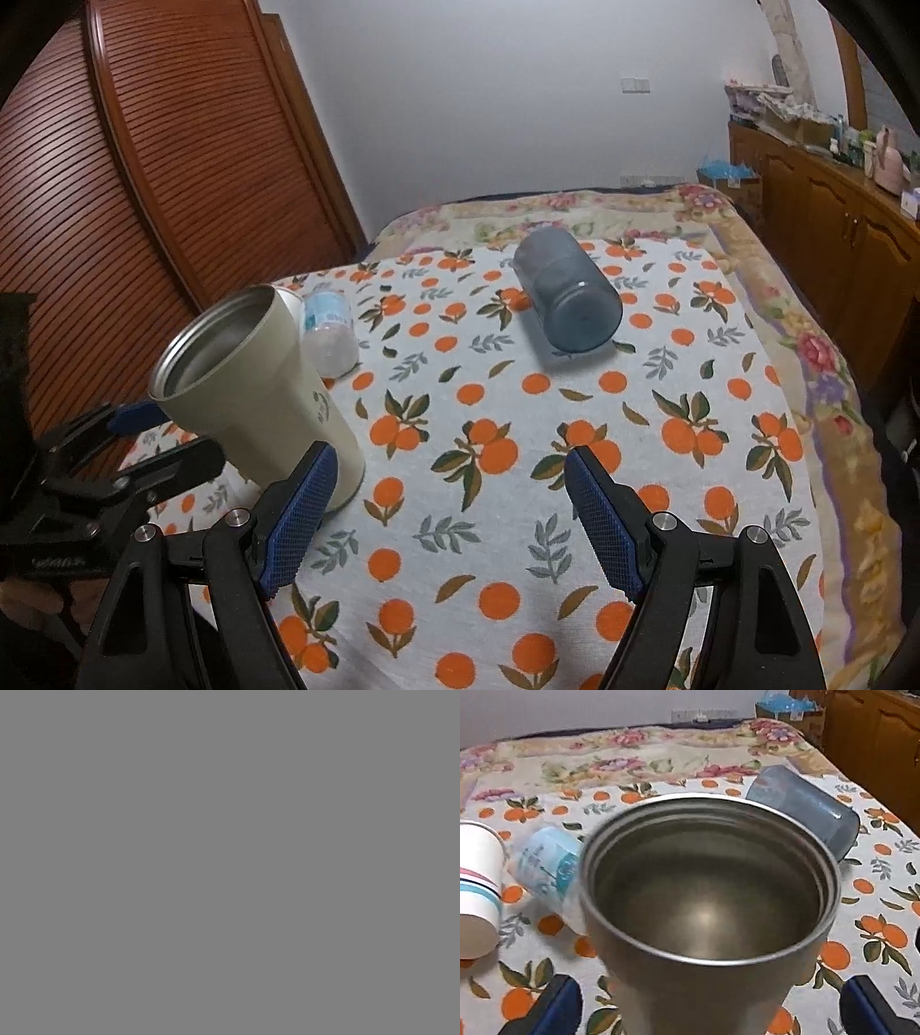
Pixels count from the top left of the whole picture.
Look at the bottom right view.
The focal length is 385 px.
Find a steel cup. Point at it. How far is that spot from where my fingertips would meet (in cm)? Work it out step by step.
Where the fingertips would meet: at (712, 976), depth ≈ 13.1 cm
Steel cup: at (709, 936), depth ≈ 17.5 cm
Ahead = object depth − fingertip depth = 17.5 − 13.1 = 4.4 cm
Right of the fingertips ≈ -0.2 cm
Down from the fingertips ≈ -0.8 cm
Distance = √(ahead² + right² + down²) = √(4.4² + (-0.2)² + (-0.8)²) = 4.5 cm
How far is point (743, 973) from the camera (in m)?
0.098
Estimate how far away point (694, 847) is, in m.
0.166
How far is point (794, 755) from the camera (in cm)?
125.3
